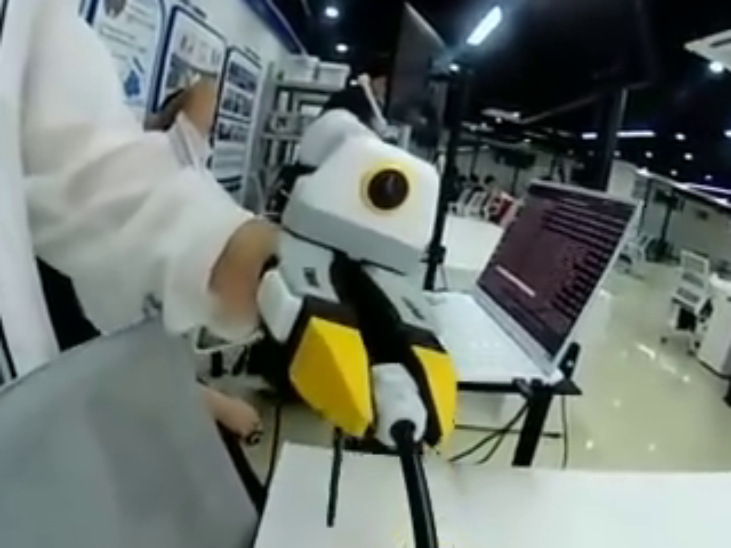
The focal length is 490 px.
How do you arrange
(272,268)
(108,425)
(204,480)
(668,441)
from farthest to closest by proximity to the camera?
(668,441)
(204,480)
(108,425)
(272,268)

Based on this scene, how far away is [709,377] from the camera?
3195 mm

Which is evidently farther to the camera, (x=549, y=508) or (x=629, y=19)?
(x=549, y=508)

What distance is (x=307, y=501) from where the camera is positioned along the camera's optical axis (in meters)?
0.50

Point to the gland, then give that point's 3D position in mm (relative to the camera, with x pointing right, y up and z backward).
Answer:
[400,407], at (11, -44, -156)

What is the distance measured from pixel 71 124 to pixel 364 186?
10.14 inches

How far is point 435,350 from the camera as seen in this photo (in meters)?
0.20

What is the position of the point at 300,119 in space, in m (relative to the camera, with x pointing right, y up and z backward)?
(-0.636, 1.455, -4.360)

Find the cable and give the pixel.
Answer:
(419, 496)

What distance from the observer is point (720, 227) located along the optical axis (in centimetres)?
473.1

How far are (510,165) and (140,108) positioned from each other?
13.079 feet

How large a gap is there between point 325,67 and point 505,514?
13.687 feet

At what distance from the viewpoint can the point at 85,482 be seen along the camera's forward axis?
0.893 ft

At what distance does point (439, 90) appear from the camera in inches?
62.22

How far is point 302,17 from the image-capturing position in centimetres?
380.3

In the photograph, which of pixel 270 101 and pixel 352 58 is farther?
pixel 352 58

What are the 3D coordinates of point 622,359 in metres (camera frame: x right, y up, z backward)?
(2.028, -0.641, -3.386)

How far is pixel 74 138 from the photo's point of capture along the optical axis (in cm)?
32.2

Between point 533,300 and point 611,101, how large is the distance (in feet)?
1.04
